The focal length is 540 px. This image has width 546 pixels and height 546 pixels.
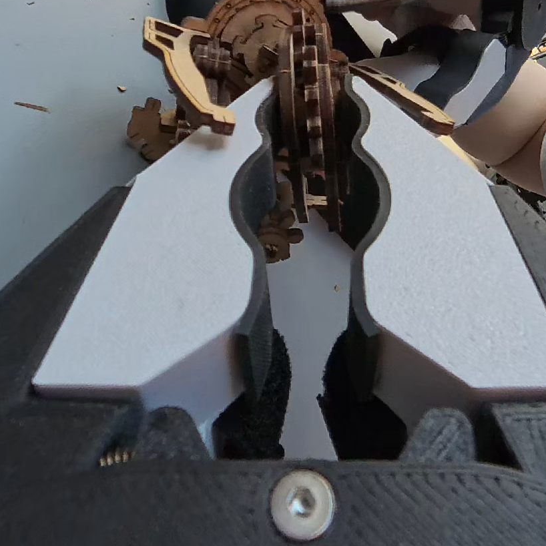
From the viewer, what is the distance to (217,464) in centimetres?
6.1

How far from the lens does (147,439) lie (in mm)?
67

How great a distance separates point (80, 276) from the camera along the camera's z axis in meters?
0.084

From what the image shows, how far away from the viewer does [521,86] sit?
39.4 centimetres

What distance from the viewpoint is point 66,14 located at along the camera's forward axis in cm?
16.0

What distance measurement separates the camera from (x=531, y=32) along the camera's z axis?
0.733 feet

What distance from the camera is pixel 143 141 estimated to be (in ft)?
0.532
